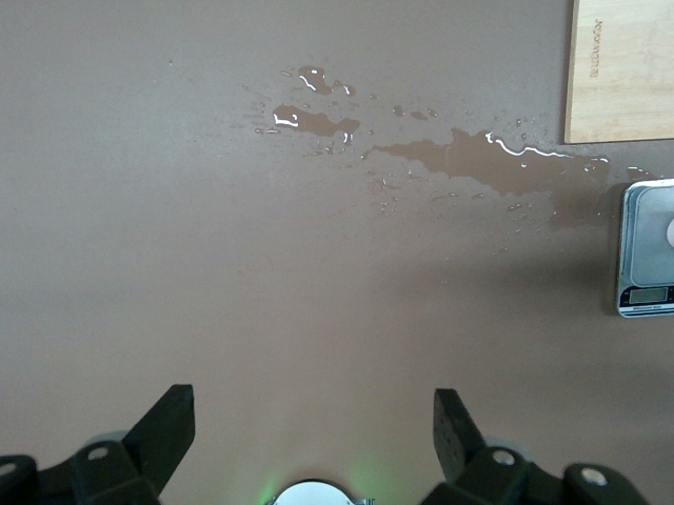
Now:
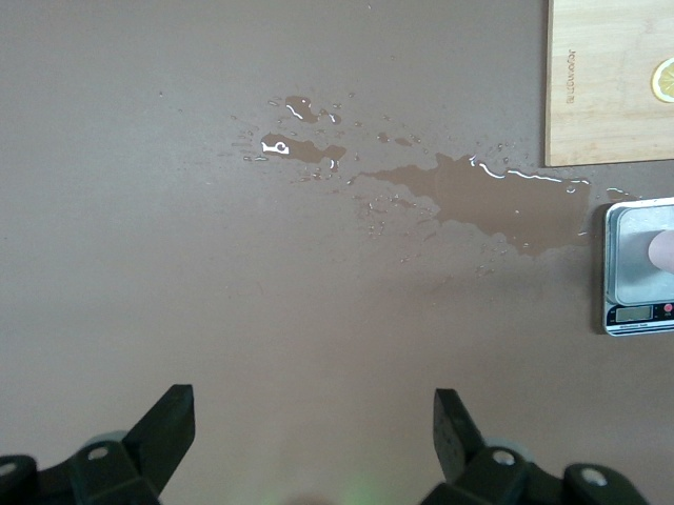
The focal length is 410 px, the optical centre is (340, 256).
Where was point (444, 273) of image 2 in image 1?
[457, 251]
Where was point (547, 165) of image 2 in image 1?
[566, 142]
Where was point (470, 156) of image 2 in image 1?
[487, 131]
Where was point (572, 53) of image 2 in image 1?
[599, 23]
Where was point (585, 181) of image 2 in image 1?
[604, 159]
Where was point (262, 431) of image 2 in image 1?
[271, 405]
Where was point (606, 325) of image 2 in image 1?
[619, 307]
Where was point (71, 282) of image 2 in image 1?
[80, 254]
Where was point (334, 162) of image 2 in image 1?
[347, 136]
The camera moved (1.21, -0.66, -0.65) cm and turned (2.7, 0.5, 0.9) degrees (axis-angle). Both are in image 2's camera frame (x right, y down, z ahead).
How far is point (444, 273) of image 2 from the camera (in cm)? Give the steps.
Match in image 1: (457, 251)
Lens distortion: small
With the camera's turn undone = (457, 251) rotated by (-2.7, -0.5, -0.9) degrees = (453, 269)
Shift in x = 453 - 444 = 9 px, too small to triangulate
Depth ≈ 62.3 cm
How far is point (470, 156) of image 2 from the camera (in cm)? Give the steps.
Match in image 1: (487, 131)
Lens distortion: small
With the camera's turn undone = (487, 131) rotated by (-2.7, -0.5, -0.9) degrees = (479, 150)
Shift in x = 479 - 470 = 9 px, too small to triangulate
Depth ≈ 59.1 cm
